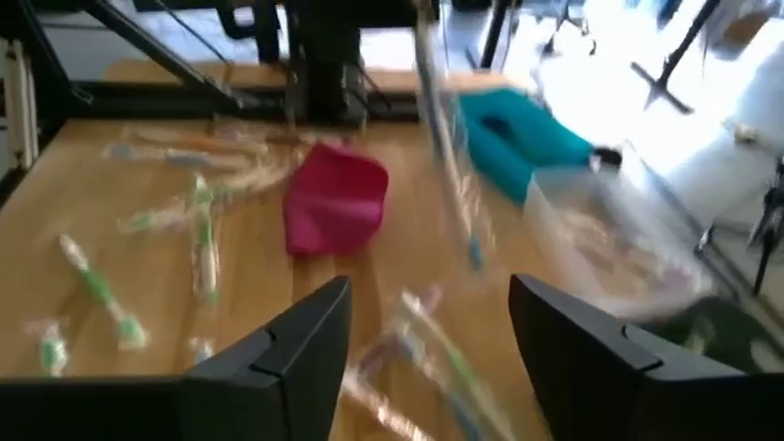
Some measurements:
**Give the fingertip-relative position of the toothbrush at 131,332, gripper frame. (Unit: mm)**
242 millimeters left; 154 millimeters down; 187 millimeters forward

